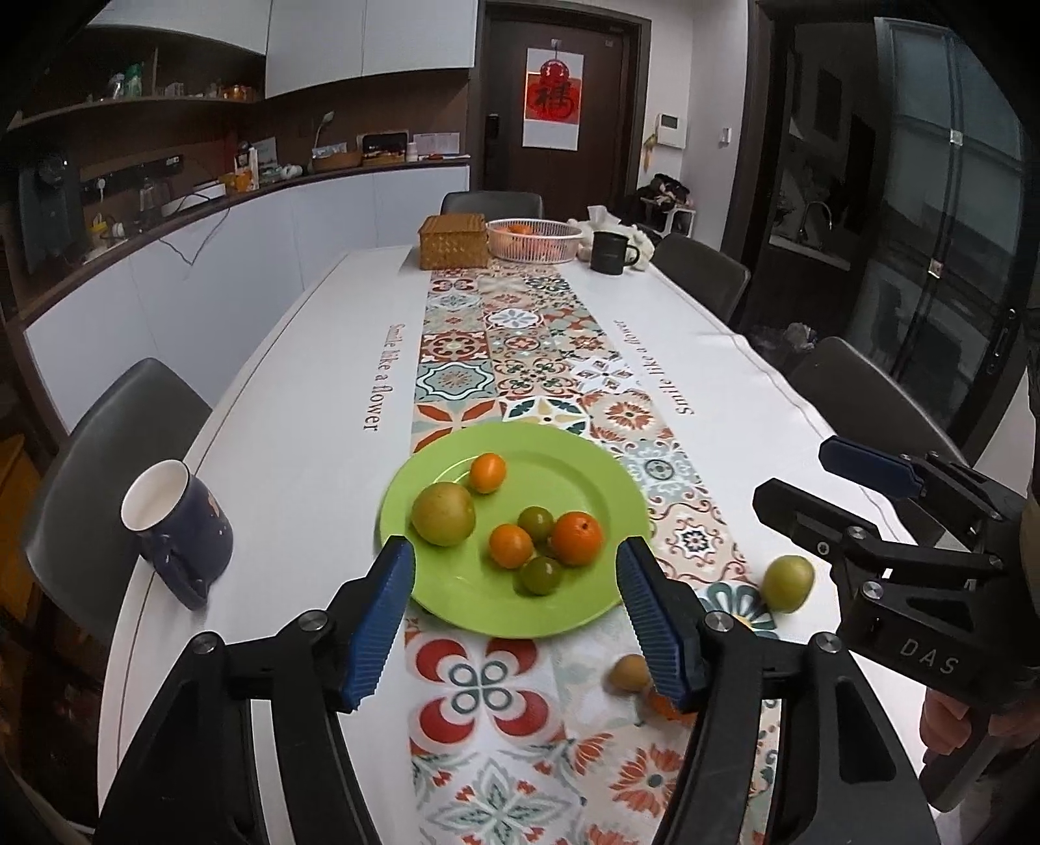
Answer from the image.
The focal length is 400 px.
If the dark mug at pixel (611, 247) were mistakenly moved to exactly where the tan round fruit at pixel (442, 511) is, would it shift to the left or right?
[A] right
[B] left
B
If the arm must grab whichever item is horizontally nearer the right edge of the image, which does it take, the dark mug or the tan round fruit at pixel (442, 511)?
[A] the dark mug
[B] the tan round fruit
A
If depth is the z coordinate along the optical axis, pointing away from the lens, is the depth of the dark mug lower than that of the tan round fruit at pixel (442, 511)?
[A] no
[B] yes
A
